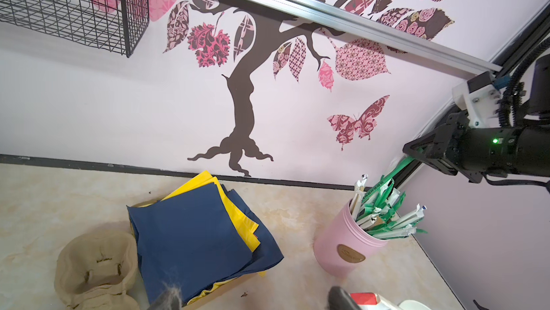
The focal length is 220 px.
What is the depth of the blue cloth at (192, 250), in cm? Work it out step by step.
True size ≈ 19.1 cm
Edge pixels: (177, 195), (203, 288)
Size in pixels = √((203 − 177)² + (288 − 195)²) = 97 px
Distance = focal length × true size ÷ size in pixels = 220 × 19.1 ÷ 97 = 43.3 cm
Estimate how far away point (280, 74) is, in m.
0.524
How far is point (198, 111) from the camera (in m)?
0.545
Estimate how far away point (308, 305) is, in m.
0.459
